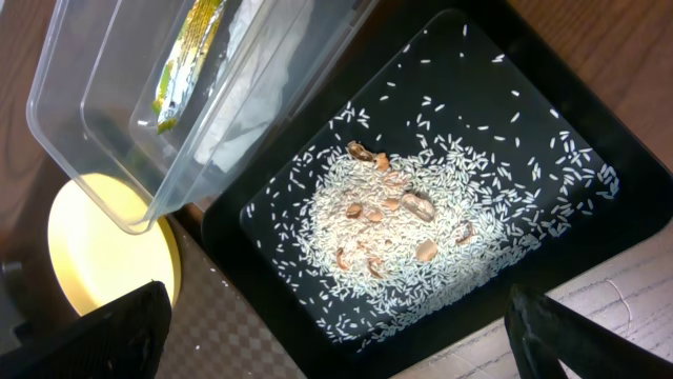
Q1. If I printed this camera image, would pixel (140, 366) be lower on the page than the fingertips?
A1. yes

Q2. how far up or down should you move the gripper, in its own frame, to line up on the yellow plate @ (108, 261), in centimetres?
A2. down by 16.1 centimetres

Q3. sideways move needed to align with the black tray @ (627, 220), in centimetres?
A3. right by 17.5 centimetres

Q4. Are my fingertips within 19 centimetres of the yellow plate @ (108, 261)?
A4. no

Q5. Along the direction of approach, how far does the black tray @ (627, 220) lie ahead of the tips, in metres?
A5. 0.105 metres

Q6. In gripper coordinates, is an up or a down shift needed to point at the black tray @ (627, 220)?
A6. down

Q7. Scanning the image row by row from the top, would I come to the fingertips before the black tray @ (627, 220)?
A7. no

